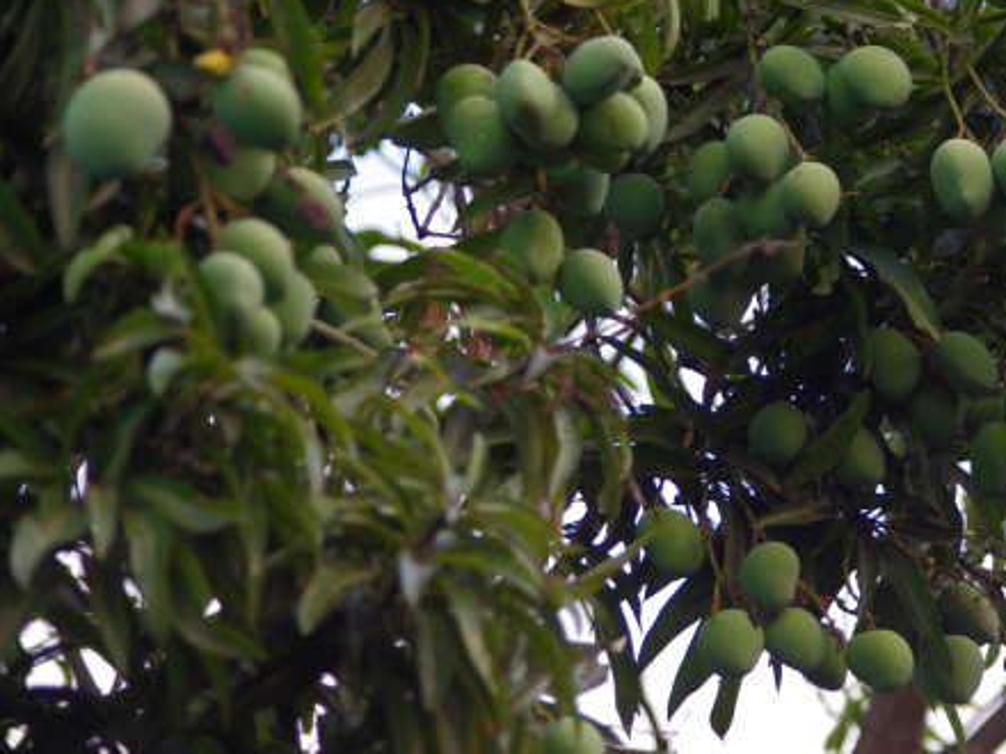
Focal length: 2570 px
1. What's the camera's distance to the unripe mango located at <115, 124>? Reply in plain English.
From the lens, the unripe mango located at <115, 124> is about 1.9 m away.
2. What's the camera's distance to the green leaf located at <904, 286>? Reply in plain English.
From the lens, the green leaf located at <904, 286> is about 2.4 m away.
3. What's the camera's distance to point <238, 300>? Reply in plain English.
From the lens, point <238, 300> is about 1.9 m away.
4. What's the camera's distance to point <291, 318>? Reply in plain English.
From the lens, point <291, 318> is about 2.0 m away.
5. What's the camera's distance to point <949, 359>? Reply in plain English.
From the lens, point <949, 359> is about 2.5 m away.
